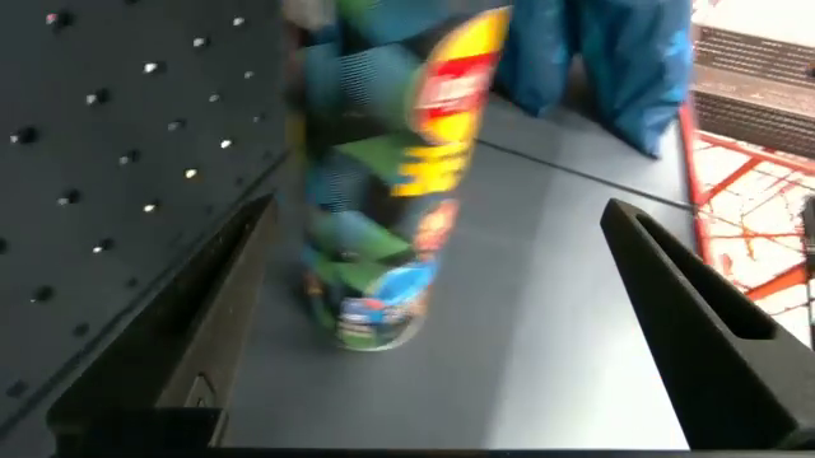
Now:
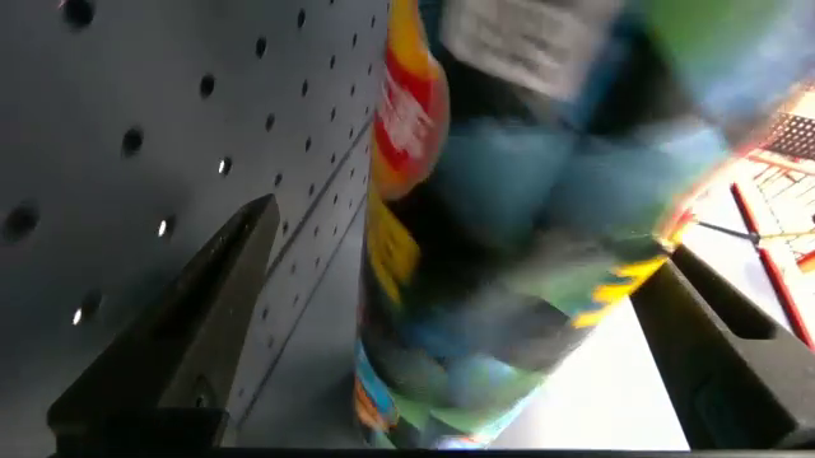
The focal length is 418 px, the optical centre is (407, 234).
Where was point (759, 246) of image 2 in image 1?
[696, 217]
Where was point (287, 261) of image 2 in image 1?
[268, 181]
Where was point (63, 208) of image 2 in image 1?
[125, 94]
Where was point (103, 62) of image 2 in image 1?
[147, 26]
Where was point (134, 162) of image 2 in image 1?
[160, 80]
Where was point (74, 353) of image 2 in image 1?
[125, 176]
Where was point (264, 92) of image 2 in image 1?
[245, 54]
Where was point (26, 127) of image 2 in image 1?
[112, 52]
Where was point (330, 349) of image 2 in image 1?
[300, 253]
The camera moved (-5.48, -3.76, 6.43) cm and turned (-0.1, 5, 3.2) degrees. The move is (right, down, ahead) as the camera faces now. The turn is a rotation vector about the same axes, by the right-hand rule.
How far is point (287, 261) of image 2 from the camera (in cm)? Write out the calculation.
In image 1: (268, 181)
Lens distortion: small
Corrected for the turn = (268, 181) rotated by (0.1, -5, -3.2) degrees = (223, 188)
Disparity in y = 188 - 261 = -73 px
Pixels from centre = 188 - 234 = -46 px
Depth = (focal length · move down - pixels from centre · move ahead) / disparity = (418 · (-3.76) - (-46) · 6.43) / (-73) = (-1571.68 - (-295.78)) / (-73) = -1275.9 / (-73) = 17.5 cm
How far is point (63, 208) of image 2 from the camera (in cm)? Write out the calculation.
In image 1: (125, 94)
Lens distortion: small
Corrected for the turn = (125, 94) rotated by (0.1, -5, -3.2) degrees = (60, 102)
Disparity in y = 102 - 208 = -106 px
Pixels from centre = 102 - 234 = -132 px
Depth = (focal length · move down - pixels from centre · move ahead) / disparity = (418 · (-3.76) - (-132) · 6.43) / (-106) = (-1571.68 - (-848.76)) / (-106) = -722.92 / (-106) = 6.8 cm
